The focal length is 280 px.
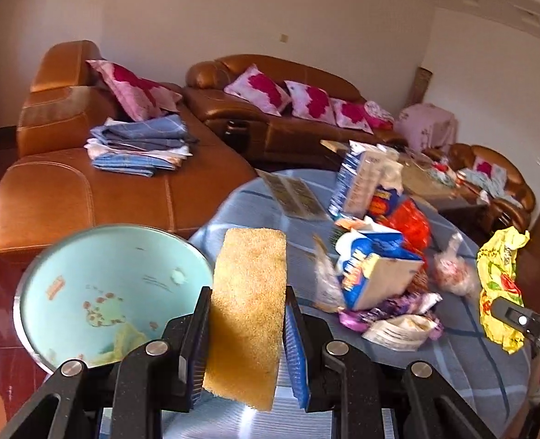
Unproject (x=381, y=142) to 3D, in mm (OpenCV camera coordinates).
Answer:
(1118, -762, 2614)

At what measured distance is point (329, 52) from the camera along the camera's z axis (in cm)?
288.5

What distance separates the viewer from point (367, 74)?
3.284 metres

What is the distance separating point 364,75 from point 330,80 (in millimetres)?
860

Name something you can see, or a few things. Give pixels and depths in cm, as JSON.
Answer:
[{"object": "yellow sponge", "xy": [248, 314], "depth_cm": 10.7}, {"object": "pale green trash bin", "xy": [106, 286], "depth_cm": 35.4}, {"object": "brown leather sofa", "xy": [83, 194], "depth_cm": 73.9}, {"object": "blue checked table", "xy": [453, 365], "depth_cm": 24.9}]

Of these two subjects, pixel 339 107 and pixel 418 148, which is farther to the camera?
pixel 418 148

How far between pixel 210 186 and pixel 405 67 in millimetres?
4123

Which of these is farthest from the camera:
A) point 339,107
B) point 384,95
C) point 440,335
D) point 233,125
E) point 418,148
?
point 384,95

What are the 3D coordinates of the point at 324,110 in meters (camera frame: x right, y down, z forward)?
(0.525, -1.013, 2.500)

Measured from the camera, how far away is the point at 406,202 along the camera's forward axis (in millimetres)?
485

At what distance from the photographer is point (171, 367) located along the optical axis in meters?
0.070

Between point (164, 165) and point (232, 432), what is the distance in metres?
0.861

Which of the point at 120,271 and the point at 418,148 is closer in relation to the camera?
the point at 120,271

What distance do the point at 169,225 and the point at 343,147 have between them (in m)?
1.159

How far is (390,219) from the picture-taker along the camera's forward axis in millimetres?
473

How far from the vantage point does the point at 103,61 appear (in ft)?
3.640

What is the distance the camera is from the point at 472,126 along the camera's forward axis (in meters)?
3.151

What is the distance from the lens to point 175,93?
194.1cm
